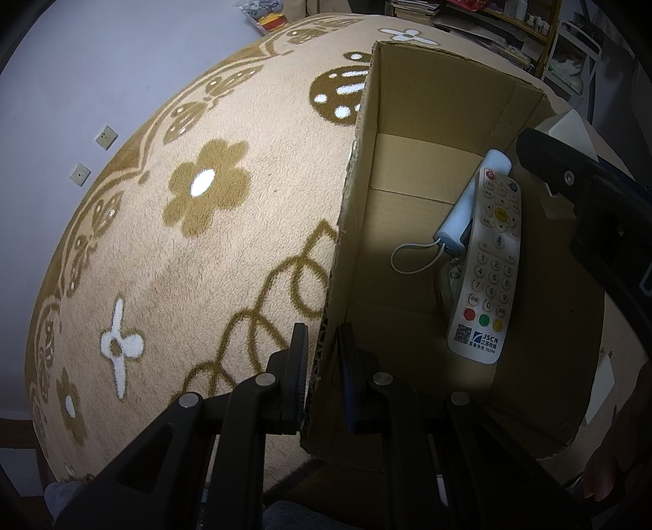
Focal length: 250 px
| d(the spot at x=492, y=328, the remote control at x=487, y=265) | 1.6 in |
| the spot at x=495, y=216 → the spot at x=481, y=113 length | 3.7 in |
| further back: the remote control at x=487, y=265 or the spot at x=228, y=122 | the spot at x=228, y=122 |
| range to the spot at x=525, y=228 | 5.7 in |
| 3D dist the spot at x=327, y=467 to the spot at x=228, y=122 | 15.0 in |
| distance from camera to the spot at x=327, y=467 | 6.3 in |
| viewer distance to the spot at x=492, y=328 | 5.0 in |
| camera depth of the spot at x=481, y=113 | 5.9 in |
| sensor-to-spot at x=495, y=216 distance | 5.7 in |
